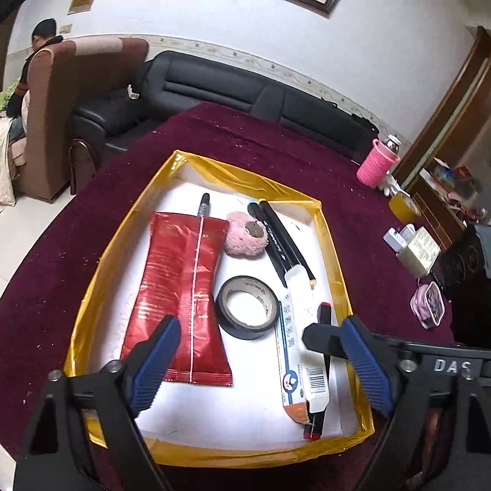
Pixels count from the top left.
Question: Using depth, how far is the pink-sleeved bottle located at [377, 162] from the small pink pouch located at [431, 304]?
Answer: 461 mm

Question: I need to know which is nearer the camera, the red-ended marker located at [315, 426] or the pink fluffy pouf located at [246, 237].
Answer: The red-ended marker

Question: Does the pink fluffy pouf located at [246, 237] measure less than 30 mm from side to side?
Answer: No

